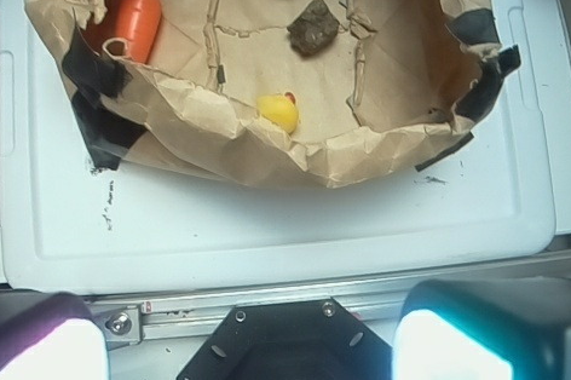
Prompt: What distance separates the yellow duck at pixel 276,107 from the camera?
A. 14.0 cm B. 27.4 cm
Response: B.

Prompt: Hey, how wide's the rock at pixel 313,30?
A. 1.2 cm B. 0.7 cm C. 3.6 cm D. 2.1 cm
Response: C.

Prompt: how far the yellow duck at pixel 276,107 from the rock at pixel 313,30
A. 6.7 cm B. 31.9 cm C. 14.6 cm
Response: A.

